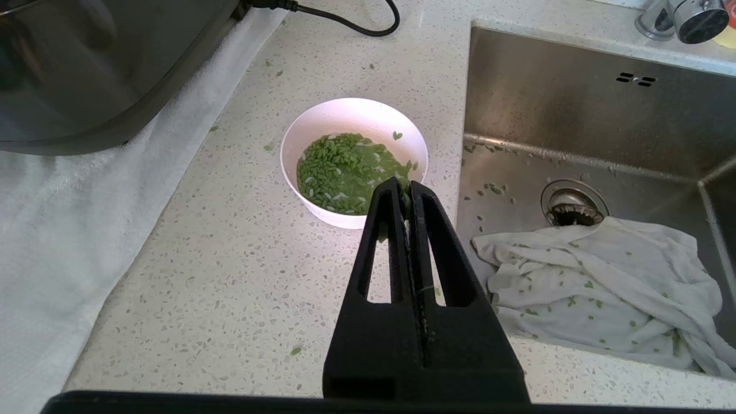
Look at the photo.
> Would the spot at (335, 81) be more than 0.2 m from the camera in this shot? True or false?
True
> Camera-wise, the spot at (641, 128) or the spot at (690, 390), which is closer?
spot at (690, 390)
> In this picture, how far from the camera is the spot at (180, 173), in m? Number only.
0.357
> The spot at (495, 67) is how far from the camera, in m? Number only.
0.564
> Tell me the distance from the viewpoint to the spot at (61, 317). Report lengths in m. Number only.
0.290
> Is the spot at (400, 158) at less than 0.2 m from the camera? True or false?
False
